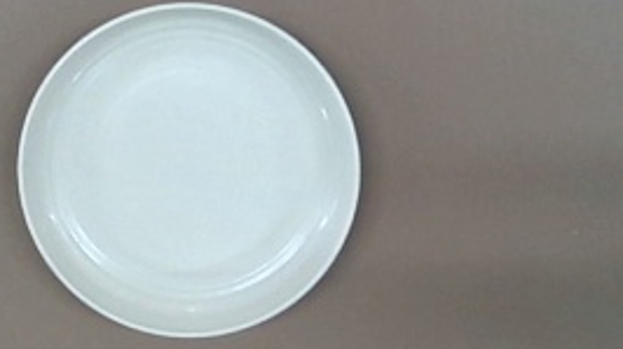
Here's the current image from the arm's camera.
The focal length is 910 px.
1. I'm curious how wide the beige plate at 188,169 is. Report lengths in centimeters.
about 20.0 cm
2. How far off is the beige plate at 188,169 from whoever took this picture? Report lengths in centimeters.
about 54.5 cm
